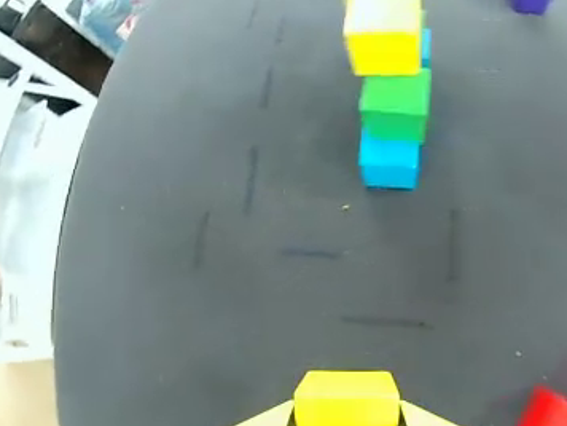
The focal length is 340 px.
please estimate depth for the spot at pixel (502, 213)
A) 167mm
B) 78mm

A)

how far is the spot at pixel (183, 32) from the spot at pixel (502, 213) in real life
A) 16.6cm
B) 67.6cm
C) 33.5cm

C)

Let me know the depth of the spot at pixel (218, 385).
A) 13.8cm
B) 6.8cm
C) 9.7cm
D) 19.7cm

D)

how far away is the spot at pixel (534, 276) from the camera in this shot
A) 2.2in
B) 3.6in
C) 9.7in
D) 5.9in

D)

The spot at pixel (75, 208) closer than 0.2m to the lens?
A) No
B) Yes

A)

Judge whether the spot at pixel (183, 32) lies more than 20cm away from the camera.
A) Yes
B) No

A)

